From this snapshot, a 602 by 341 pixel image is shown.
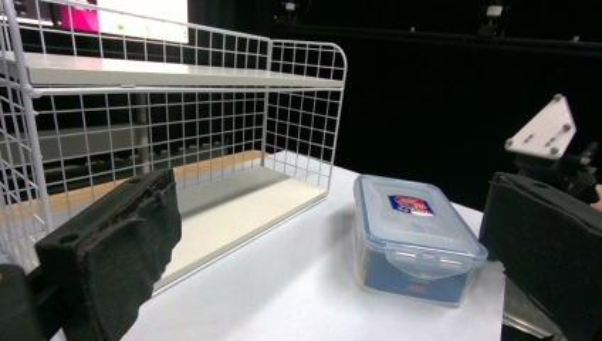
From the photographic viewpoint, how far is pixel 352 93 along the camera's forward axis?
128.4 centimetres

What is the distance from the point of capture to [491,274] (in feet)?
1.236

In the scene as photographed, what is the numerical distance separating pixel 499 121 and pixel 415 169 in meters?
0.326

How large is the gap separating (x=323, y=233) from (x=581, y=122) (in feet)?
3.217

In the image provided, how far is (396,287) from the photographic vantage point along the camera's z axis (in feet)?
1.039

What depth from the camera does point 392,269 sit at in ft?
1.003

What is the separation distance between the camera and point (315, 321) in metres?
0.281

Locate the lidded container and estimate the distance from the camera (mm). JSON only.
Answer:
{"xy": [415, 237], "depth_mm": 307}

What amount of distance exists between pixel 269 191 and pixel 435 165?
0.863 meters

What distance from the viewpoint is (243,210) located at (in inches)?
17.16

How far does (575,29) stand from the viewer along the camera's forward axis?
95.0 centimetres

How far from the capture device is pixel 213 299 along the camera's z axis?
29.3 centimetres

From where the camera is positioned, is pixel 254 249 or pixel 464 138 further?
pixel 464 138

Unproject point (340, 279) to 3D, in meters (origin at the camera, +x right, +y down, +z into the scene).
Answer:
(0.043, 0.120, 0.342)

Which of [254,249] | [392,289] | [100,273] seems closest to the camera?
[100,273]

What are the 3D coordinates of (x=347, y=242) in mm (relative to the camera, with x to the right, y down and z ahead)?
(62, 96, 415)
